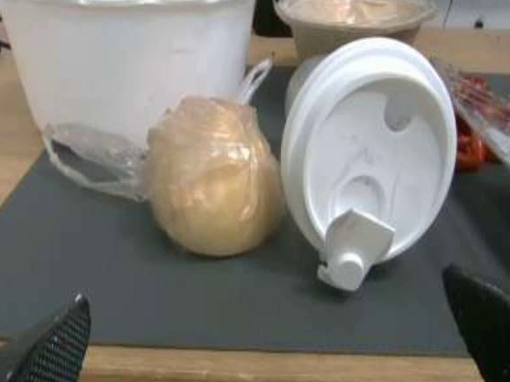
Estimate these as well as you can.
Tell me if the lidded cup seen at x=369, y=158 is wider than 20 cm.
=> No.
